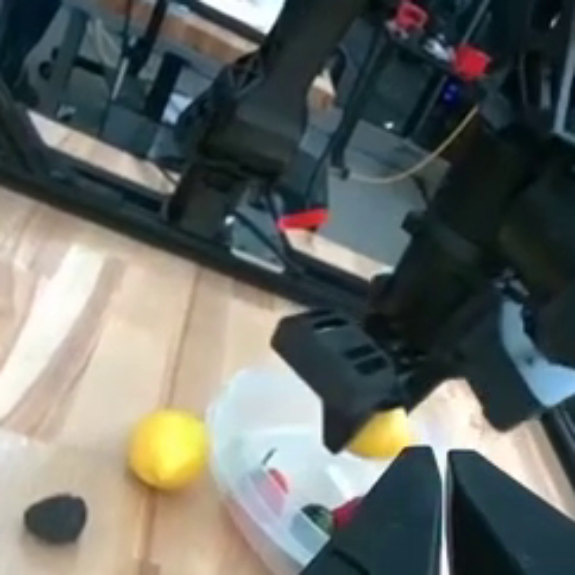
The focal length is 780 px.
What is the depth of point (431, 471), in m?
0.10
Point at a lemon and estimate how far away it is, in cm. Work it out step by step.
Pixel: (165, 455)
Edge pixels: (167, 409), (167, 488)
Size in the image = 488 - 409 = 79 px
Real size ≈ 4.2 cm
Depth = focal length * real size / size in the image = 780 * 4.2 / 79 = 41.5 cm
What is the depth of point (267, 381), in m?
0.48
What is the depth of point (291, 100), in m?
0.60
